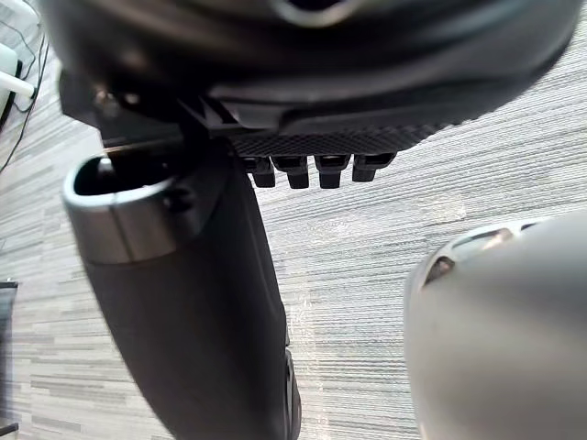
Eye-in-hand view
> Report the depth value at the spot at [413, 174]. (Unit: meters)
0.557 m or so.
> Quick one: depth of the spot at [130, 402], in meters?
It's about 0.777 m away.
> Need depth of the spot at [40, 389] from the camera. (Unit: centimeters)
Somewhere near 94.4 cm.
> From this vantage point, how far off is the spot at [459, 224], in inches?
It's about 20.2 in away.
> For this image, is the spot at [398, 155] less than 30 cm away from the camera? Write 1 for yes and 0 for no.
0
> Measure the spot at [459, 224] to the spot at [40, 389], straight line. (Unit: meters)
Best guess: 1.398 m.
